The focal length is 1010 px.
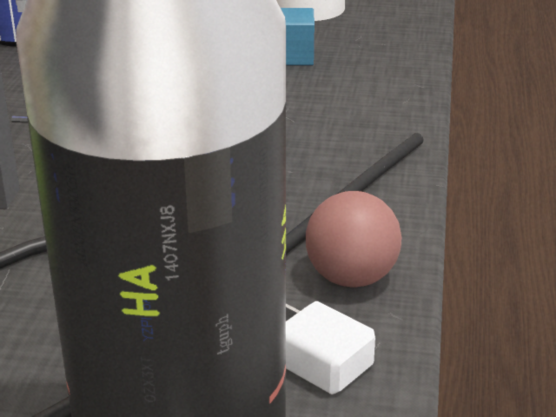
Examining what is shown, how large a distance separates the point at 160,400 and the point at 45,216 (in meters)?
0.06

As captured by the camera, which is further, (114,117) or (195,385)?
(195,385)

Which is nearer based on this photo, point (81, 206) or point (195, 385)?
point (81, 206)

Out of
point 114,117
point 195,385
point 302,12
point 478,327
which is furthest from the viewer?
point 478,327

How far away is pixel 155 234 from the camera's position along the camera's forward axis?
0.805ft

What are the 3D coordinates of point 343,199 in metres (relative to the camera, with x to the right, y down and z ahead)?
(0.025, -0.004, 0.389)

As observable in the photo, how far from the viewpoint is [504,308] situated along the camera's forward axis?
58.30 inches

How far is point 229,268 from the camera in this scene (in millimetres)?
258

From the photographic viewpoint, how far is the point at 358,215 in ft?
1.25

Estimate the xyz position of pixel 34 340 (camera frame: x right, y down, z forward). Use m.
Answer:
(-0.091, 0.049, 0.376)

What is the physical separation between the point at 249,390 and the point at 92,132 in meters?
0.09

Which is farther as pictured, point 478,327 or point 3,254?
point 478,327

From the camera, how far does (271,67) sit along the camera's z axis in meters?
0.24

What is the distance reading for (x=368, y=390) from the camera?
13.83 inches

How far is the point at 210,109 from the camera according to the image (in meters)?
0.23

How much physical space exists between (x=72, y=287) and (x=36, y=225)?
0.614 ft

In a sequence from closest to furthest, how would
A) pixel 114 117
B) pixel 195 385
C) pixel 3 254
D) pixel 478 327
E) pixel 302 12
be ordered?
pixel 114 117, pixel 195 385, pixel 3 254, pixel 302 12, pixel 478 327

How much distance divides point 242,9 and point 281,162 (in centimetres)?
4.6

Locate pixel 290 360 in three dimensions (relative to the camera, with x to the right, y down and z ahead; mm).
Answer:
(4, 53, 355)

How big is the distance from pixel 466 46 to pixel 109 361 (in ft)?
7.08

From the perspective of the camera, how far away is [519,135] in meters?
1.95

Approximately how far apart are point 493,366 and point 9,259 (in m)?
1.06

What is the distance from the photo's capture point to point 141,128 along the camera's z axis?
23.0cm
